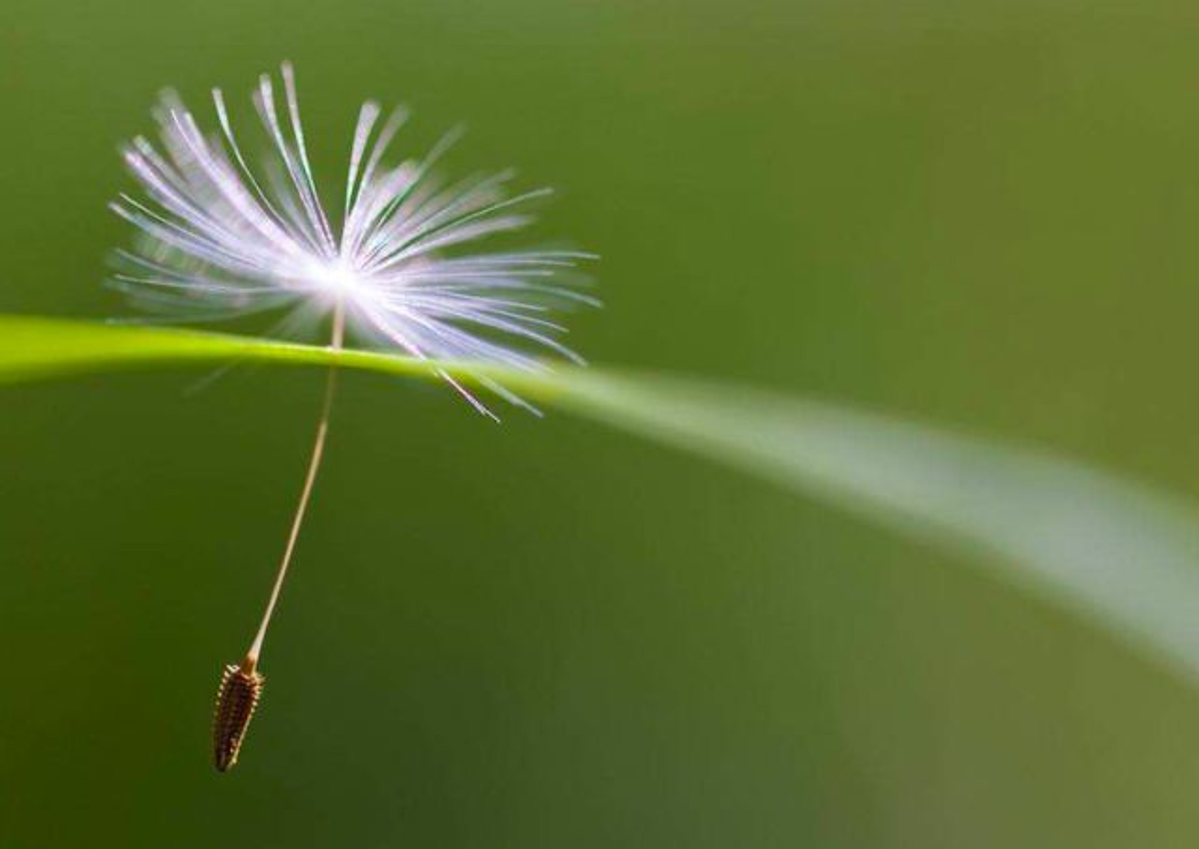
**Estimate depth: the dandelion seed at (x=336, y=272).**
Estimated at 64 mm.

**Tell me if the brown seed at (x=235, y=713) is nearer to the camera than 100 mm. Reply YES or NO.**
YES

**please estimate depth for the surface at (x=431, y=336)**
The depth is 65 mm.

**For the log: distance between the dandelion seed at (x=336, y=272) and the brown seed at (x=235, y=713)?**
My estimate is 15 mm.

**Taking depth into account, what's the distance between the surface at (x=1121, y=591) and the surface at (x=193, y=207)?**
They're about 32 mm apart.

